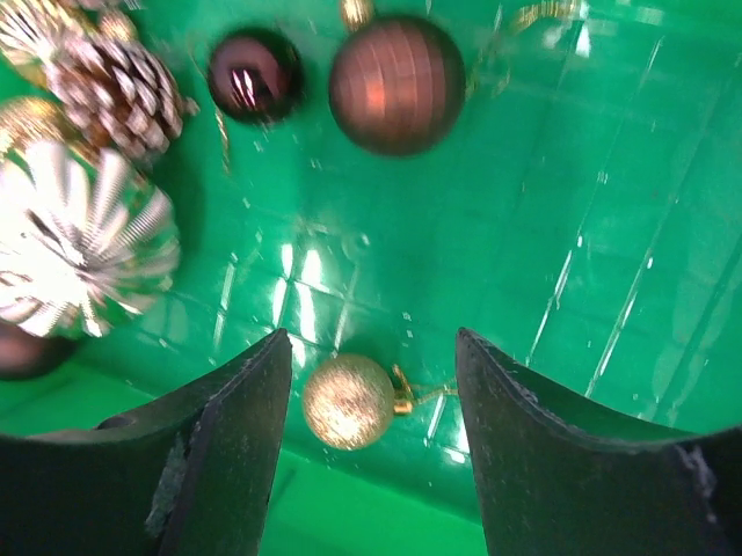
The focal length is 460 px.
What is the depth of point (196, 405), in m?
0.08
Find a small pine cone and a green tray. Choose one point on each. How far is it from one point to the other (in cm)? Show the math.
Small pine cone: pixel (117, 92), depth: about 16.6 cm
Green tray: pixel (568, 228), depth: about 17.6 cm
Offset across the image: about 17.7 cm
Depth offset = 17.6 - 16.6 = 1.0 cm
Straight-line distance = sqrt(offset across the image^2 + depth offset^2) = sqrt(17.7^2 + 1.0^2) = 17.7 cm
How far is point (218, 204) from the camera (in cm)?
20.4
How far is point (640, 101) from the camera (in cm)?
16.3
